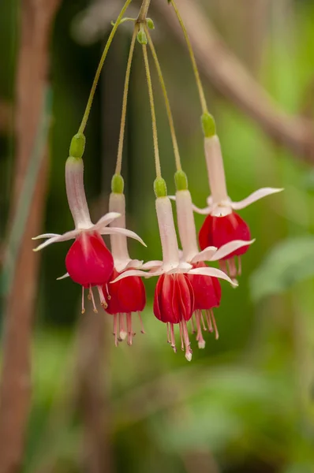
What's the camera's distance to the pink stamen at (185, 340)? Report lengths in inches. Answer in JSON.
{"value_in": 9.4}
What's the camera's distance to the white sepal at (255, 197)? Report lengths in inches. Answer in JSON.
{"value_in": 9.7}
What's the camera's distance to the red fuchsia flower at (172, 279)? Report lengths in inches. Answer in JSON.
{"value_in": 9.4}
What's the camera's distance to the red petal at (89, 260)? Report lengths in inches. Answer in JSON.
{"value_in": 9.1}
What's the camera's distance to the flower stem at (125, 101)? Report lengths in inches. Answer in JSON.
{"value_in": 9.2}
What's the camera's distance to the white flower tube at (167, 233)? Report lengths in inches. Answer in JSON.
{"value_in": 9.8}
